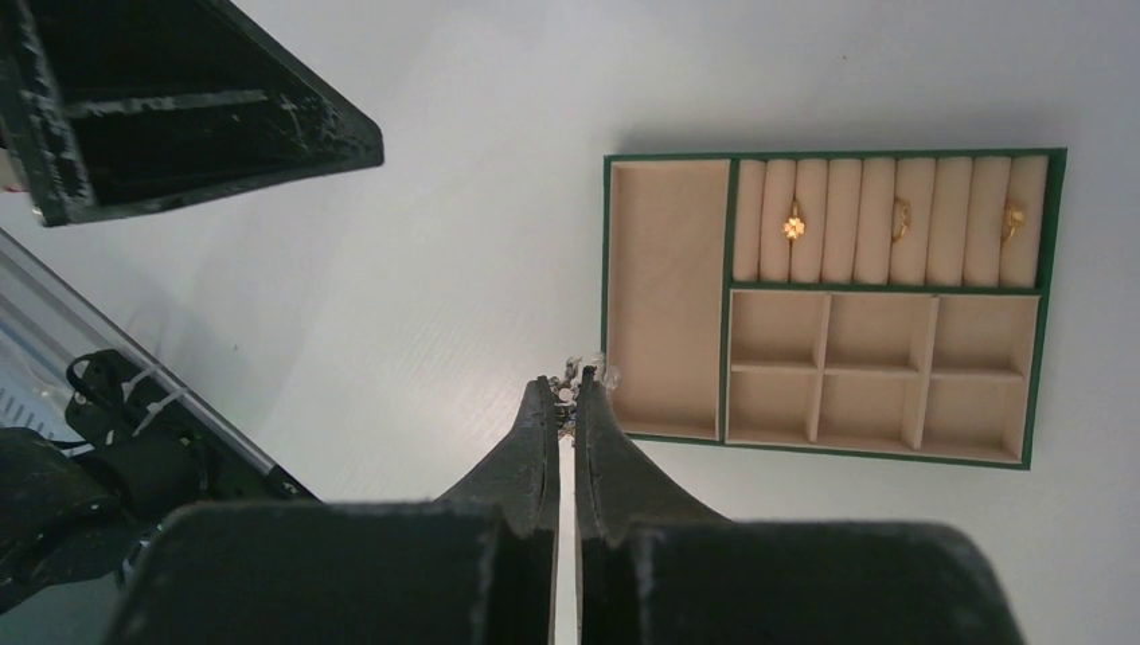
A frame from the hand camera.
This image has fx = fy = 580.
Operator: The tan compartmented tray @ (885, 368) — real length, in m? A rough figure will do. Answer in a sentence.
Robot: At its longest, the tan compartmented tray @ (885, 368) measures roughly 0.21 metres.
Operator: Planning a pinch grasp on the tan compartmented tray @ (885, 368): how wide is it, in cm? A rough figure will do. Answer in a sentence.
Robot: The span of the tan compartmented tray @ (885, 368) from edge to edge is 15 centimetres.
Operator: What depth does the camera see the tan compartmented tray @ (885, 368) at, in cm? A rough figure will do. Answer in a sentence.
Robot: The distance from the camera to the tan compartmented tray @ (885, 368) is 30 centimetres.
